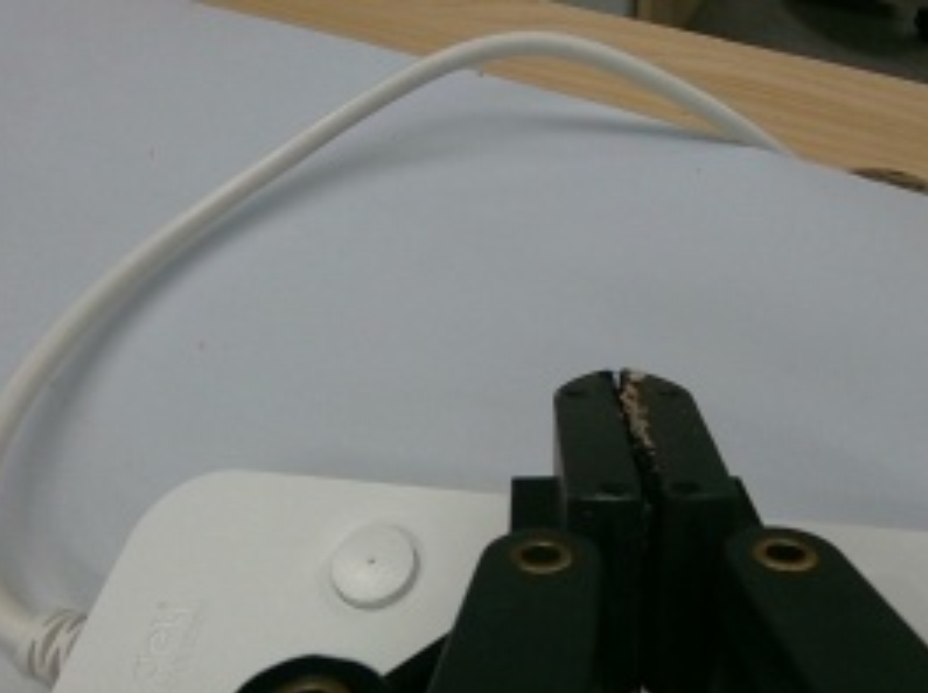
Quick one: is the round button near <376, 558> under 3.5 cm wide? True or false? True
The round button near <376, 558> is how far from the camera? 12.9 cm
